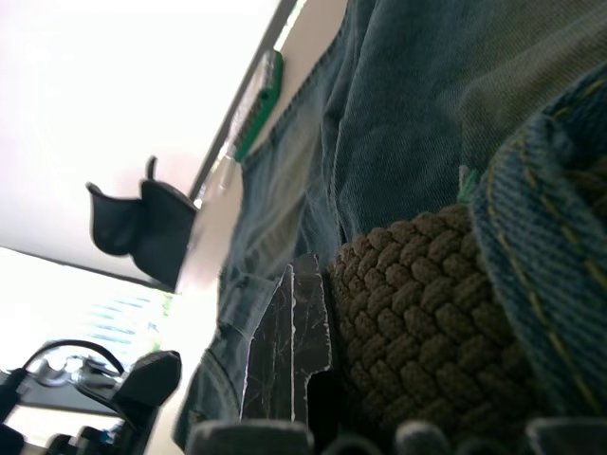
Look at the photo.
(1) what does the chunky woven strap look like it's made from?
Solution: Braided cord or fabric
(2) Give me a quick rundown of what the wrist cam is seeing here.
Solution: The view is tilted, with a denim garment and a brown woven strap filling the right side up close. A dark, scuffed, angular piece sits next to the strap, with parts of the gripper along the bottom edge. Behind are a green and white item on a pale surface, a black curved object, some blurry dark equipment with a cable, and a bright white background.
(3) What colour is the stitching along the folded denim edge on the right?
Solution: The stitching is a yellowish gold.
(4) what is distance of the braid seen at [418, 321] to the camera
Solution: About 6.3 cm from the camera.
